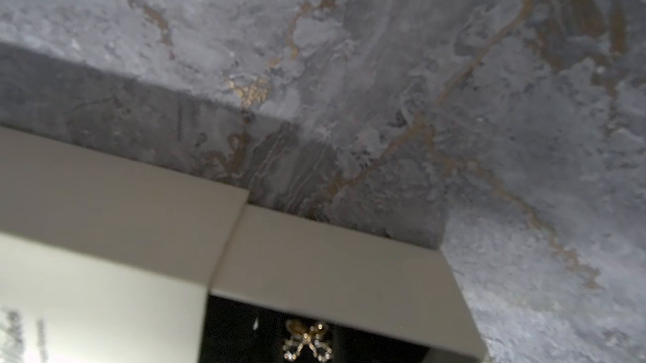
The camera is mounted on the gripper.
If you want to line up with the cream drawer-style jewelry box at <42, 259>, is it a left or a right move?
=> left
